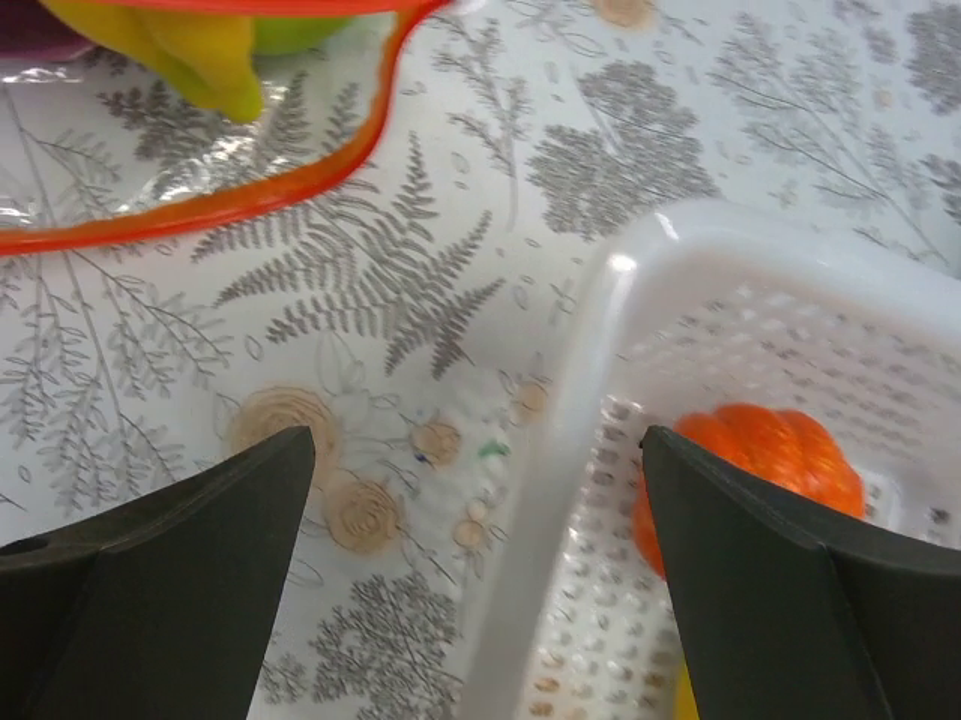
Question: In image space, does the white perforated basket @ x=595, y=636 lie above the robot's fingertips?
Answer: no

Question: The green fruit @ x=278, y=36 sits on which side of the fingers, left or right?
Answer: left

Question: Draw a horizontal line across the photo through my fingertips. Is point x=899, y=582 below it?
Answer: yes

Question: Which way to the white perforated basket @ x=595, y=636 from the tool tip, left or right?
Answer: right

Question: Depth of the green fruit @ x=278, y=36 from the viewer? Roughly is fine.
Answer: approx. 198 mm

